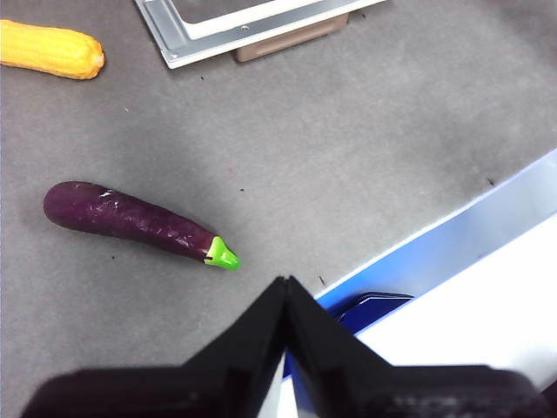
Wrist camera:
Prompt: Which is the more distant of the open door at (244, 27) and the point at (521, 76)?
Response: My answer is the point at (521, 76).

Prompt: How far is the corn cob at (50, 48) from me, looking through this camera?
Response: I'd estimate 37.1 cm.

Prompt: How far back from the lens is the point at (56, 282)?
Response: I'd say 34.1 cm.

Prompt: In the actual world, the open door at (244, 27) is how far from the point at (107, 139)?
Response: Best guess: 17.4 cm.

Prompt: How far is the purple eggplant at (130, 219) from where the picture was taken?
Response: I'd say 32.0 cm.

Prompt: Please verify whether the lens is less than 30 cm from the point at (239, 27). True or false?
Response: false

